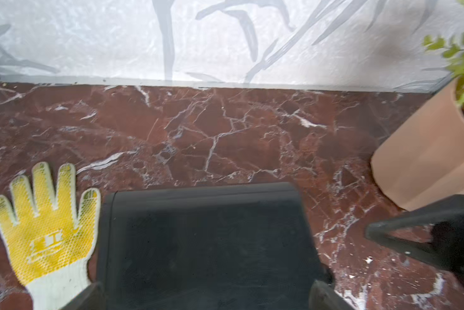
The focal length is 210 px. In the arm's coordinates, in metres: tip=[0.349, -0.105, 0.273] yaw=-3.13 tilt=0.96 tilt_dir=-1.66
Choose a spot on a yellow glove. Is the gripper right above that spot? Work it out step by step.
Yellow glove: pixel (50, 239)
Spot straight below the gripper: (181, 294)
Error right in the image ≈ -0.206 m
Error up in the image ≈ 0.071 m
Image right, in the arm's axes = (cos(yaw), sin(yaw)) = (cos(-3.13), sin(-3.13)) = (-1.000, -0.012)
Image up, in the arm's axes = (-sin(yaw), cos(yaw)) = (0.012, -1.000)
Move = error right × image right + error up × image up = -0.206 × (-1.000, -0.012) + 0.071 × (0.012, -1.000) = (0.207, -0.069) m
New position = tip + move = (0.349, -0.105) + (0.207, -0.069) = (0.556, -0.174) m
Distance to move = √(0.207² + (-0.069)²) = 0.218 m
Lined up (within 0.02 m)? 0.218 ≥ 0.02, so no
